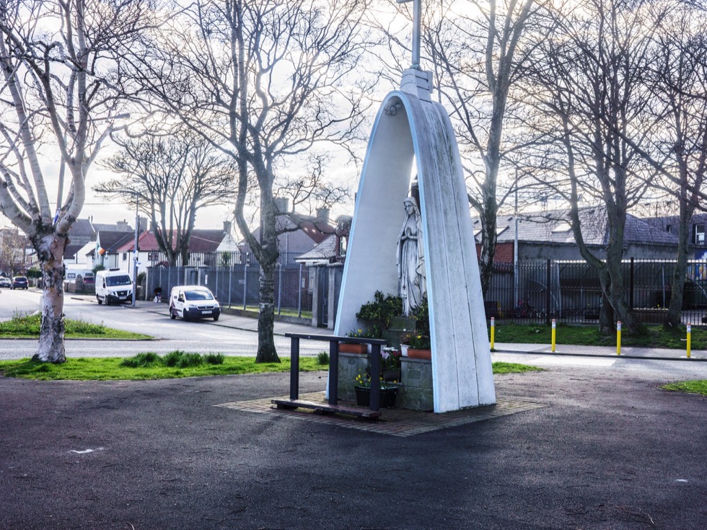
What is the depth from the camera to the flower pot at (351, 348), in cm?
1039.1
